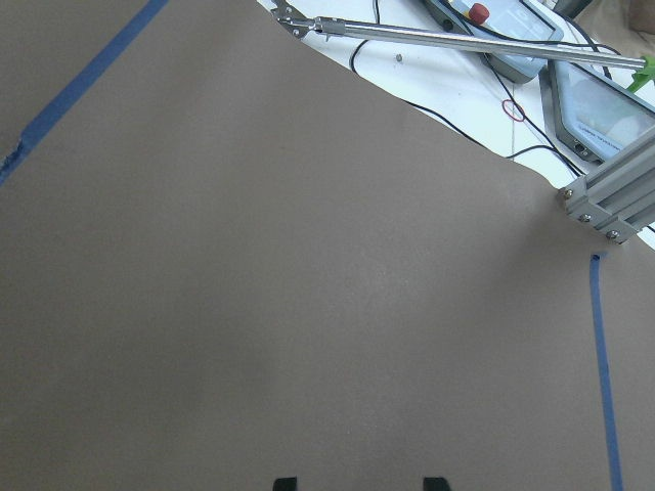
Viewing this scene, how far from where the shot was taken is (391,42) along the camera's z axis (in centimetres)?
64.4

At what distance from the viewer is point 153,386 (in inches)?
8.46

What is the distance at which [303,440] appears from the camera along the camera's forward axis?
23.2 cm

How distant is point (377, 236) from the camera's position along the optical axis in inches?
12.47

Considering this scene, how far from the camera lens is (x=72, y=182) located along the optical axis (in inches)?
9.66

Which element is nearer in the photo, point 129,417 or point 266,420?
point 129,417

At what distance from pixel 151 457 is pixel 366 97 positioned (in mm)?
300

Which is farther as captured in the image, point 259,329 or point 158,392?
point 259,329

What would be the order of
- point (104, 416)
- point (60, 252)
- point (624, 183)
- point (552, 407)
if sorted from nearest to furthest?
point (104, 416) < point (60, 252) < point (552, 407) < point (624, 183)

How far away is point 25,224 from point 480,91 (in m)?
0.620

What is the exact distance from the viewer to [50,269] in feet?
0.723

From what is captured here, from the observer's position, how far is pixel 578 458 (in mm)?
297

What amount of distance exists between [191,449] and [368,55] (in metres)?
0.530

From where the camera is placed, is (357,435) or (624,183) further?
(624,183)

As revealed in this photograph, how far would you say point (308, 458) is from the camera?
0.228m

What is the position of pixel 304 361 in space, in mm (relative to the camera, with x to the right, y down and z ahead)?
(-12, 60, 252)

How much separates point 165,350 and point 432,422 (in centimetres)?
15.0

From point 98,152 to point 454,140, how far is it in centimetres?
28.0

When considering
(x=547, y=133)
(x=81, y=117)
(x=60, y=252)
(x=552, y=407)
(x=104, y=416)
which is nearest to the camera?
(x=104, y=416)

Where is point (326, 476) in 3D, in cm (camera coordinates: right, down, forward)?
(-0.1, 10.9, 22.8)

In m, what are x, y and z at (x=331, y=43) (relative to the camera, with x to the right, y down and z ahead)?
(0.004, -0.250, 0.581)

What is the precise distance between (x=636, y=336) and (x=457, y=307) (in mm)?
180

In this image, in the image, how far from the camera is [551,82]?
77.2 cm
